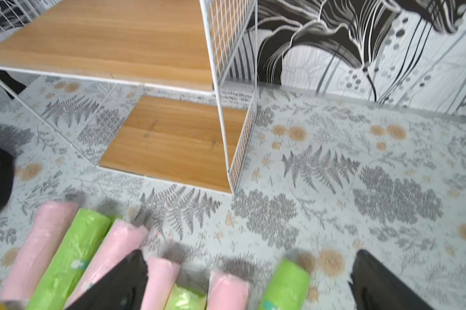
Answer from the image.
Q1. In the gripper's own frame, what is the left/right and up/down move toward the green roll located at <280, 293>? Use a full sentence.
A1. Relative to where the gripper currently aims, the green roll located at <280, 293> lies 1.6 in right and 8.7 in down.

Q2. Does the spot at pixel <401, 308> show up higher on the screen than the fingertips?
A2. No.

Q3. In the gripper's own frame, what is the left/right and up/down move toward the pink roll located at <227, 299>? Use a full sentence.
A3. Relative to where the gripper currently aims, the pink roll located at <227, 299> lies 1.2 in left and 9.0 in down.

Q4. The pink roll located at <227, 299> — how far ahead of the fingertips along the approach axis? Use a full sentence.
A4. The along-axis distance from the fingertips to the pink roll located at <227, 299> works out to 4.3 in.

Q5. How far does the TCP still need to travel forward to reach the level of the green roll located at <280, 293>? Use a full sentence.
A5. For the fingertips to be even with the green roll located at <280, 293>, the arm must advance 4.5 in.

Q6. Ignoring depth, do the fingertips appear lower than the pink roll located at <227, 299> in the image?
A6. No.

